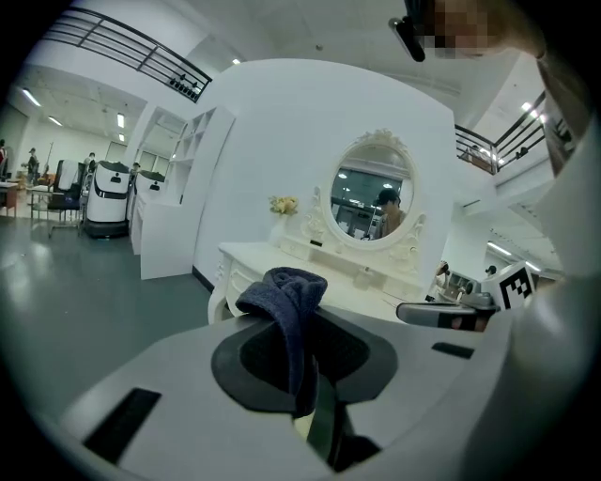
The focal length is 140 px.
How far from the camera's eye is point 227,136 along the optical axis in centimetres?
131.4

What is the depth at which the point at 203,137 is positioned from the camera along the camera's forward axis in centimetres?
110.6

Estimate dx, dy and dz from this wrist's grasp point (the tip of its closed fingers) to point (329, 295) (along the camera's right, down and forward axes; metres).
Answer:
(0.084, 0.125, 0.310)

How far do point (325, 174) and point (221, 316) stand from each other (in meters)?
0.992

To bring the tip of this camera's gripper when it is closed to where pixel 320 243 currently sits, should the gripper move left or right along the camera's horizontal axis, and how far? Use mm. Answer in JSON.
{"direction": "right", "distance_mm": 102}

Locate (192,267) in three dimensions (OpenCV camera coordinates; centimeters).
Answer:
(-129.1, 35.0, 146.1)

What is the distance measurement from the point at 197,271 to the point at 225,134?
1.612 m

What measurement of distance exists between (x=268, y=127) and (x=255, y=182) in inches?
21.67

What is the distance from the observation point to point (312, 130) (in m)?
0.873

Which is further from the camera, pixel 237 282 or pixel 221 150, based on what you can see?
pixel 221 150

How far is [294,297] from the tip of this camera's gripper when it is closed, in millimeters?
27

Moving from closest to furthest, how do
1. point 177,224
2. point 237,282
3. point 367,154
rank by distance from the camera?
point 237,282 → point 367,154 → point 177,224

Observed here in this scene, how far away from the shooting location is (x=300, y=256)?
28.90 inches

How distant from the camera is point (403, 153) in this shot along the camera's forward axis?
0.625 meters

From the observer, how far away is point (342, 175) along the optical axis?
806mm

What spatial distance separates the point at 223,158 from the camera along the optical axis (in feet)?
4.276

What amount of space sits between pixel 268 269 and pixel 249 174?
95.7cm

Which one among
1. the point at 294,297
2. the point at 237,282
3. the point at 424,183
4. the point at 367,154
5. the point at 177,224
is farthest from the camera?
the point at 177,224

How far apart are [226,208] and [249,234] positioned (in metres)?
0.398

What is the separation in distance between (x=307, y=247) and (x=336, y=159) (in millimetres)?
558

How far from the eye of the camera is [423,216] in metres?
0.589

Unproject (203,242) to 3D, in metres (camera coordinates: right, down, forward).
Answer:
(-1.050, 0.049, 1.371)

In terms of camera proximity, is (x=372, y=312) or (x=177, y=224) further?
(x=177, y=224)

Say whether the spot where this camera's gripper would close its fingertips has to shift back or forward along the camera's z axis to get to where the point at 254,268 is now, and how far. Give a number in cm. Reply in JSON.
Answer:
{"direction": "forward", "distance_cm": 35.1}

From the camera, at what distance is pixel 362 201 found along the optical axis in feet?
2.504

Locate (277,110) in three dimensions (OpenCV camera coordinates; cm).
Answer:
(-20.5, -118.0, 103.3)

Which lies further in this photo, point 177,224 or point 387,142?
point 177,224
